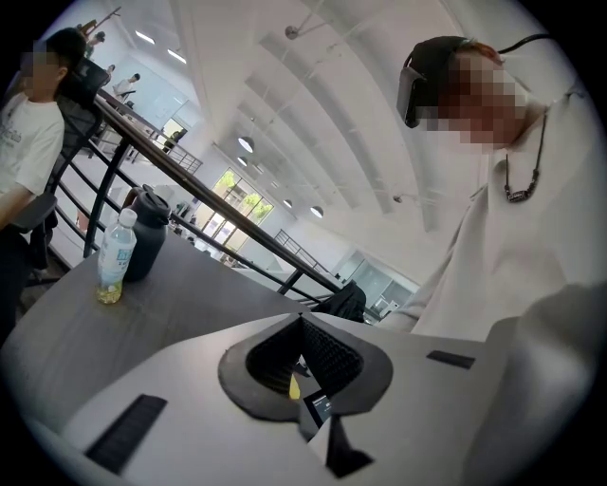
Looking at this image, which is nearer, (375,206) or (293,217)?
(375,206)

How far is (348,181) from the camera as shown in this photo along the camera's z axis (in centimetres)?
426.4

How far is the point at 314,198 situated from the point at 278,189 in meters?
1.964

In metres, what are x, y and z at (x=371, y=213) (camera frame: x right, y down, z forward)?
(2.419, -1.132, 4.666)

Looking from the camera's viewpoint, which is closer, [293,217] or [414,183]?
[414,183]

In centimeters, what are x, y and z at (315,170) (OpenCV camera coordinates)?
(47.6, -261.5, 466.3)

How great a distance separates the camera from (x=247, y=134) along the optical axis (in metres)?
4.653

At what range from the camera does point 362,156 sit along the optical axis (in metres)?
2.954

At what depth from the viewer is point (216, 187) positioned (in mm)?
5628

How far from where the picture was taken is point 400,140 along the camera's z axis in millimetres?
1904

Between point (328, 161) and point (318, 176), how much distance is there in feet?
2.725

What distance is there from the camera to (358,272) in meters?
5.382

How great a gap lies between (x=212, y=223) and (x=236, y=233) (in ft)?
4.177

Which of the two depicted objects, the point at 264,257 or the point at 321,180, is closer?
the point at 321,180

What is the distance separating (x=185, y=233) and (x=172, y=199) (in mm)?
1700

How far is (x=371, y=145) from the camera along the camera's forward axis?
2.529 m

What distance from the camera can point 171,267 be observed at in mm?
411

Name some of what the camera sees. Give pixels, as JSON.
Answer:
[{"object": "dark flask", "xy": [146, 233]}, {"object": "clear bottle", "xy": [116, 256]}]
